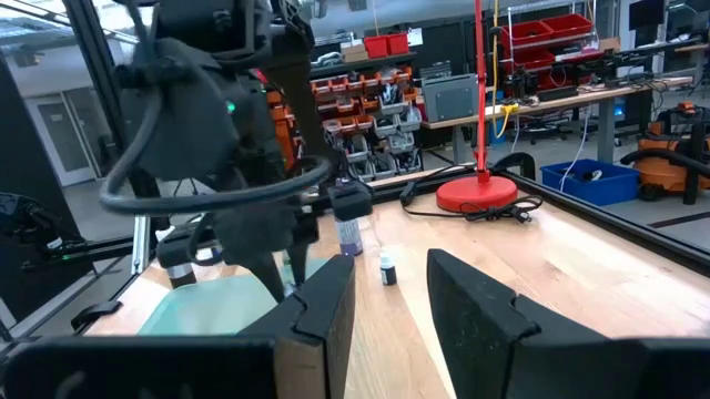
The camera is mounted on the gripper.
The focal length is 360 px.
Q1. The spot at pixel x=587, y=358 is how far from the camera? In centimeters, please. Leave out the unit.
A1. 4.4

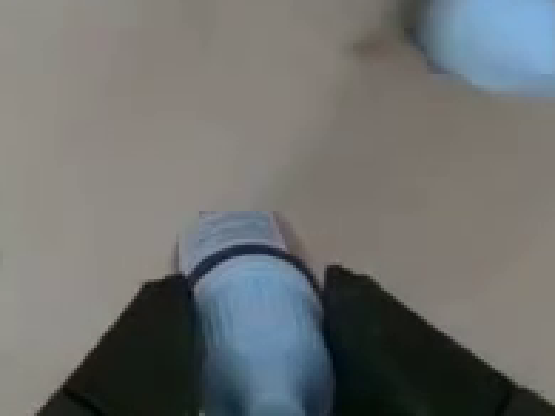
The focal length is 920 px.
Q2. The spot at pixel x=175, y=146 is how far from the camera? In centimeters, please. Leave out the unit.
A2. 18.4

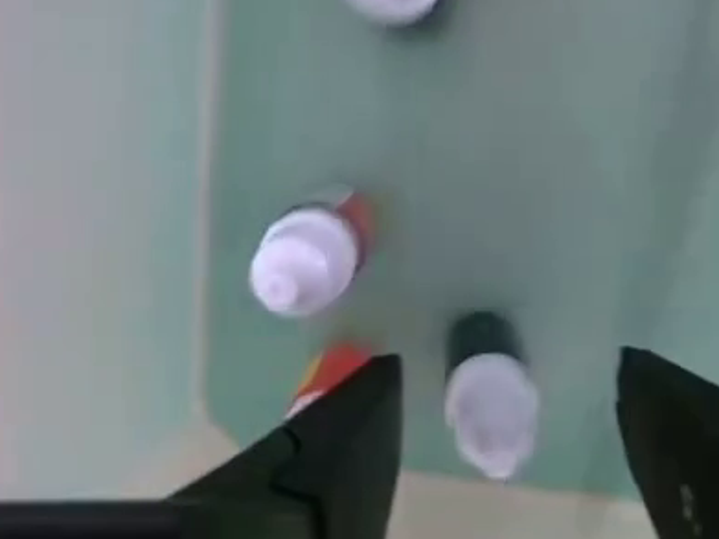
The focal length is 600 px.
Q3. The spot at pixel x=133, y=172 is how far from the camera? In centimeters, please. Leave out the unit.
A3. 15.3

